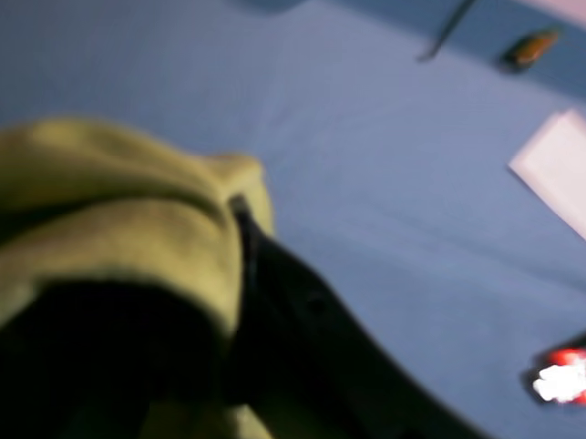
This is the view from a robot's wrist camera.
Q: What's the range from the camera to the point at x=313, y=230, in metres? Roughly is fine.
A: 0.29 metres
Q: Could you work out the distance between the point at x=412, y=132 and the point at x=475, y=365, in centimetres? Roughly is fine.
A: 15 centimetres
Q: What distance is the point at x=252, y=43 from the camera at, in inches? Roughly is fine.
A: 13 inches
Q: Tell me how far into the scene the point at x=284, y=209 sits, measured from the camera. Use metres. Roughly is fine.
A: 0.29 metres
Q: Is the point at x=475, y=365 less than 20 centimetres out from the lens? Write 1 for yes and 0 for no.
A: 0
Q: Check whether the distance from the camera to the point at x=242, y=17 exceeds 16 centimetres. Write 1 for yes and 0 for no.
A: 1
